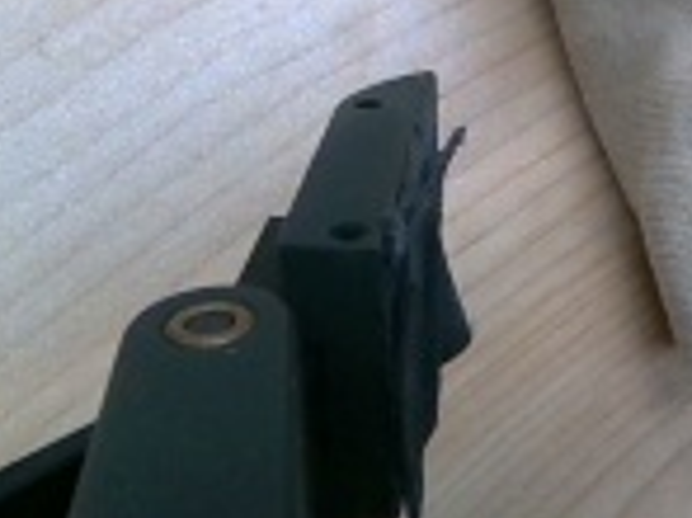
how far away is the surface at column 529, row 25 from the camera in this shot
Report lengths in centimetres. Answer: 15.6 centimetres.
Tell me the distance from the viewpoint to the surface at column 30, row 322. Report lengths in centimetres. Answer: That's 13.6 centimetres.
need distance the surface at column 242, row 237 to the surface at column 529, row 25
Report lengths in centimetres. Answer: About 5.6 centimetres.
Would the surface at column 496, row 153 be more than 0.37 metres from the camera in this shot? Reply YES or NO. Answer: NO
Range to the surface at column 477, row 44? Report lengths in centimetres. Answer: 15.4 centimetres.
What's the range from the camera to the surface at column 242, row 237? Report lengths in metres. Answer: Its depth is about 0.143 metres.
